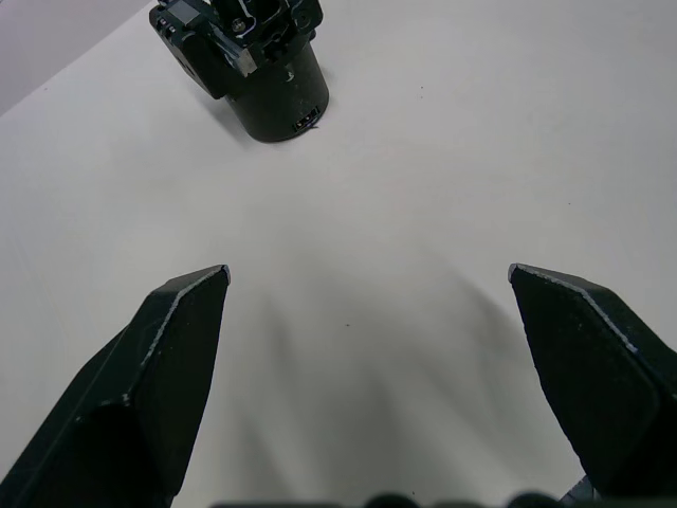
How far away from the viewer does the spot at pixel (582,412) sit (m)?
0.072m
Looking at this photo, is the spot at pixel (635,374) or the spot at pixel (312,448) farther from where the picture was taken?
the spot at pixel (312,448)
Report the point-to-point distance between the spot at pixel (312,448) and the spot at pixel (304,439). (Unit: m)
0.004m
